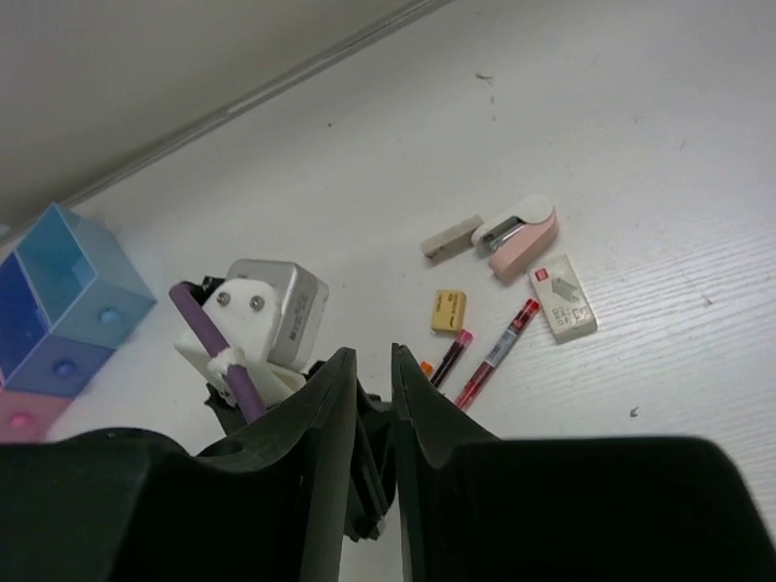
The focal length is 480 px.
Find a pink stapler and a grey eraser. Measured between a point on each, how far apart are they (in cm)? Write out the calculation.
Pink stapler: pixel (519, 238), depth ~ 35.8 cm
Grey eraser: pixel (451, 238), depth ~ 38.6 cm
Difference in the image plane ~ 4.7 cm
Depth difference = 38.6 - 35.8 = 2.8 cm
Distance = sqrt(difference in the image plane**2 + depth difference**2) = sqrt(4.7**2 + 2.8**2) = 5.5 cm
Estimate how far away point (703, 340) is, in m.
0.309
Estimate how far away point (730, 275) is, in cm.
31.5
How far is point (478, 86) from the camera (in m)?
0.452
